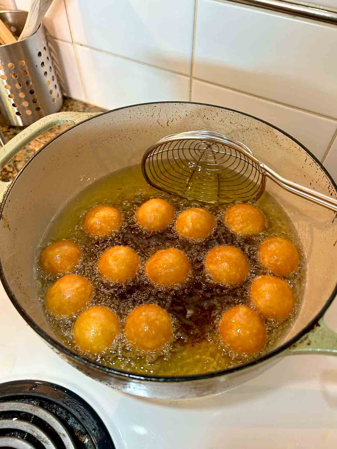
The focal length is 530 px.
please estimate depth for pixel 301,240 Approx. 504 mm.
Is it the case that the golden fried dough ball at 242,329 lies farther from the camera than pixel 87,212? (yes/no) No.
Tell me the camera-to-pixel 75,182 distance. Approx. 551 mm.
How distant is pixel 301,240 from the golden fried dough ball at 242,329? Approx. 121 mm.
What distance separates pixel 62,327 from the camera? Approx. 452 mm.
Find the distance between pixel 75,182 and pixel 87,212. Approx. 39 mm.
